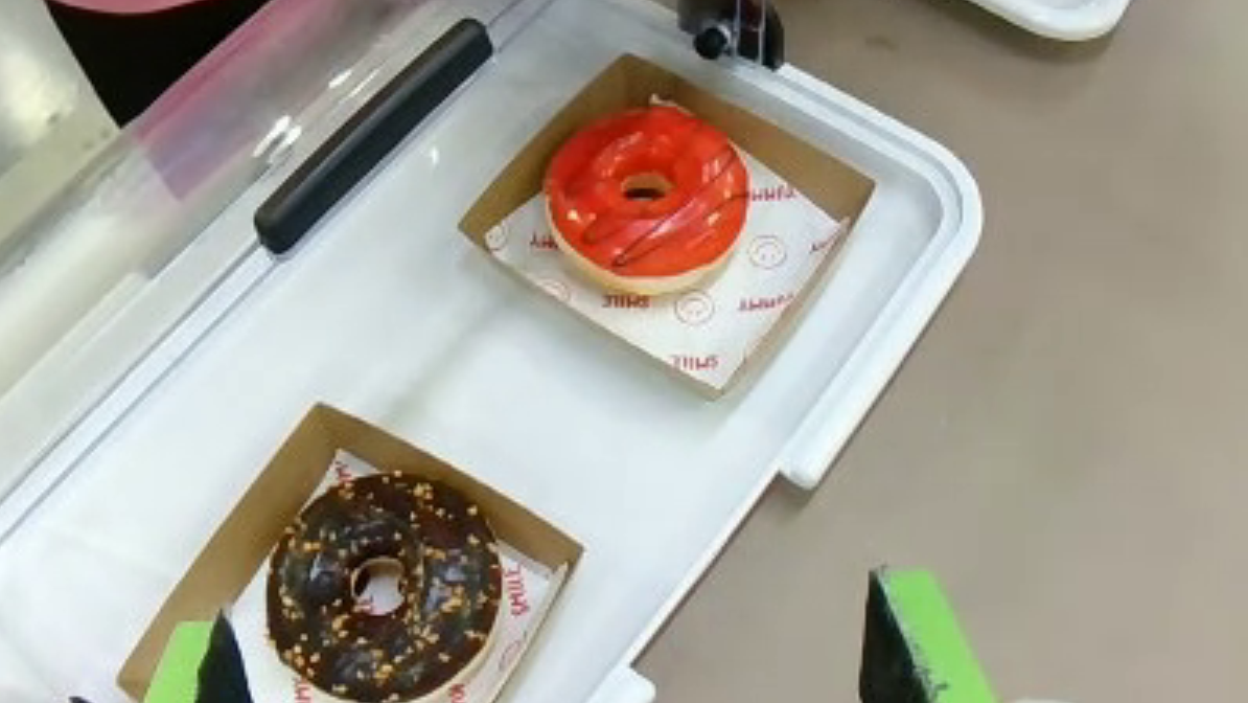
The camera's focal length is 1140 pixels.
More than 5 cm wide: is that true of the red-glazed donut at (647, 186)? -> yes
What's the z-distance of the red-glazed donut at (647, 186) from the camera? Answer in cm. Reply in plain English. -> The camera sees the red-glazed donut at (647, 186) at a depth of 51.0 cm.
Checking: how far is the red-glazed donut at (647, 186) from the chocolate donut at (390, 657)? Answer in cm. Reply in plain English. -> Between the red-glazed donut at (647, 186) and the chocolate donut at (390, 657), the distance is 23.5 cm.
